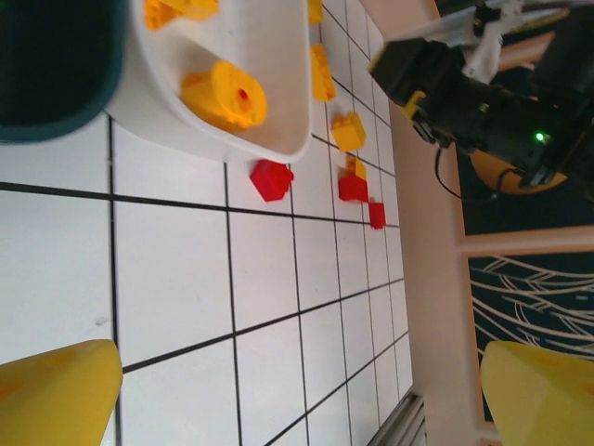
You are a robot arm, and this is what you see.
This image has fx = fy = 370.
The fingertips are one hundred fifty millimetres off the countertop.
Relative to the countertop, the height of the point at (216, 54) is zero millimetres.
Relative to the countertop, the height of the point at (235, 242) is zero millimetres.
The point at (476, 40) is one hundred eighty-four millimetres above the countertop.
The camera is two hundred one millimetres above the countertop.
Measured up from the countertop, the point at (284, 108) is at forty-four millimetres.
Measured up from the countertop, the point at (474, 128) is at one hundred seventy-five millimetres.
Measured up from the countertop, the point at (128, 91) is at thirty-eight millimetres.
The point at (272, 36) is thirty-six millimetres above the countertop.
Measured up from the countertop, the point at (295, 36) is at fifty-eight millimetres.
